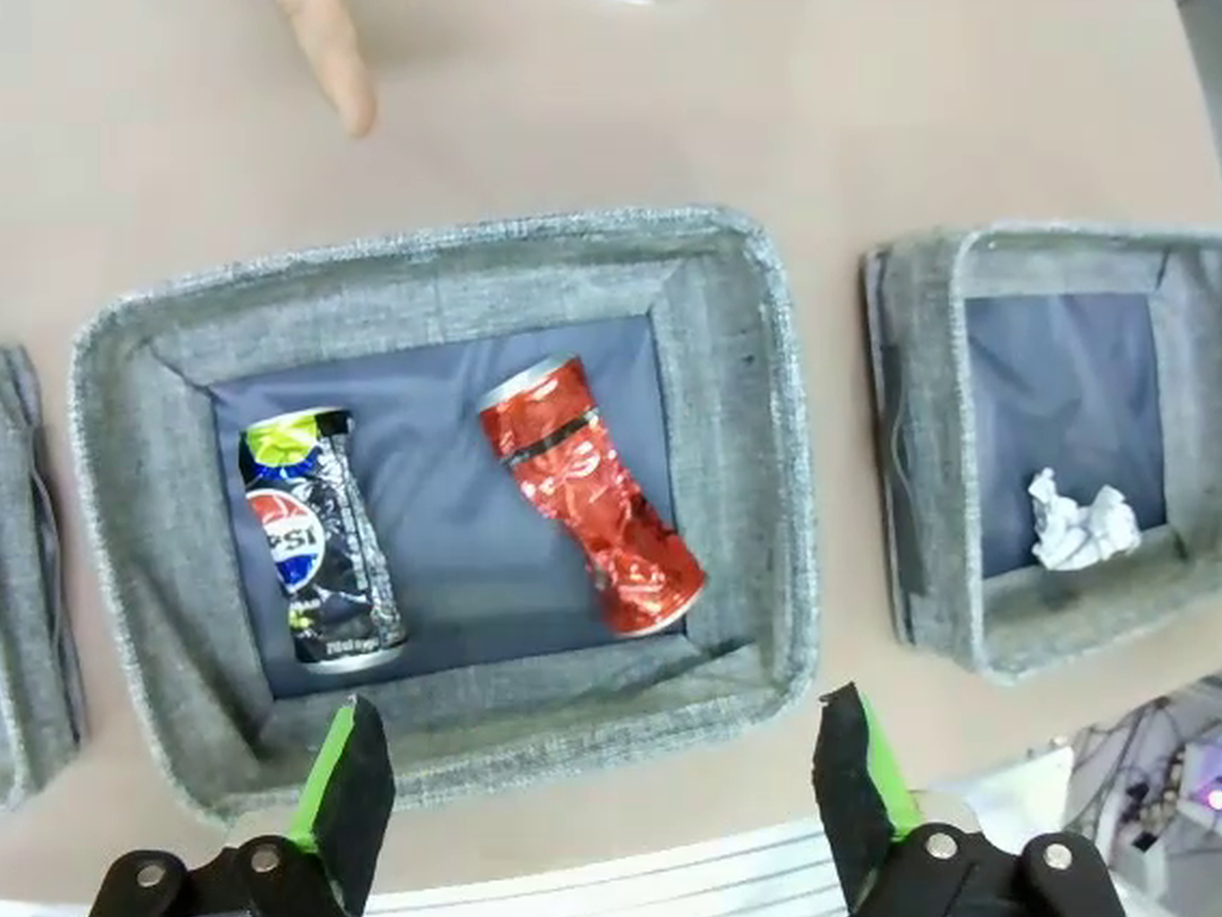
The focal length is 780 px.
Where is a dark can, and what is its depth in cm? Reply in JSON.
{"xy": [293, 457], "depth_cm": 30.4}
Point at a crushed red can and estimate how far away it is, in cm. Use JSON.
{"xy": [541, 420], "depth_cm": 32.1}
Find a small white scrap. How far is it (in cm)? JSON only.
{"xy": [1076, 534], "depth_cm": 38.3}
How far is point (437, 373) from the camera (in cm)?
35.3
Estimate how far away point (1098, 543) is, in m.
0.37
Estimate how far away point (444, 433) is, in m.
0.36
